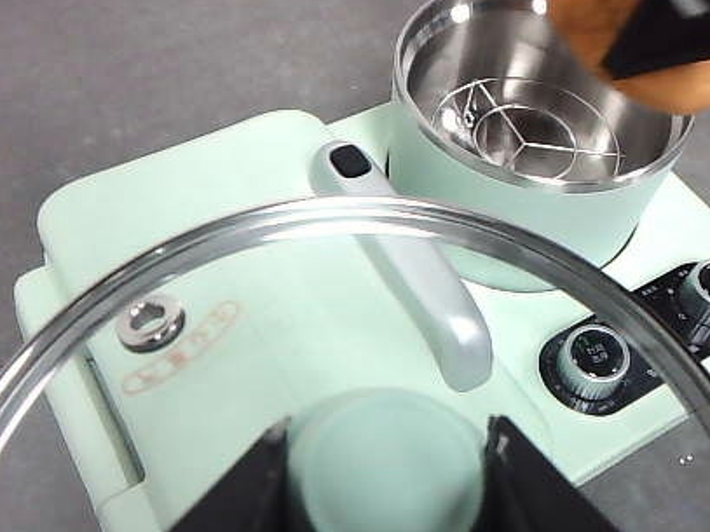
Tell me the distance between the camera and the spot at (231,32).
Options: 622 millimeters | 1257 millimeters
622 millimeters
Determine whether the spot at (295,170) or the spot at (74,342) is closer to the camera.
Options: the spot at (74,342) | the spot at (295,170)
the spot at (74,342)
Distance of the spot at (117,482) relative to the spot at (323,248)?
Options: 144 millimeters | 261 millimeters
144 millimeters
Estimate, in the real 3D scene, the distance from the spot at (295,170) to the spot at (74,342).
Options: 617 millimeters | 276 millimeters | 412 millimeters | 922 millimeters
276 millimeters
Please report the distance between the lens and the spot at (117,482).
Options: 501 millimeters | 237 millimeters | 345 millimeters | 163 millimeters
345 millimeters
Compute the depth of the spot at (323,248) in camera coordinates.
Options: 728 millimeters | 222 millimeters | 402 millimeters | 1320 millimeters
402 millimeters
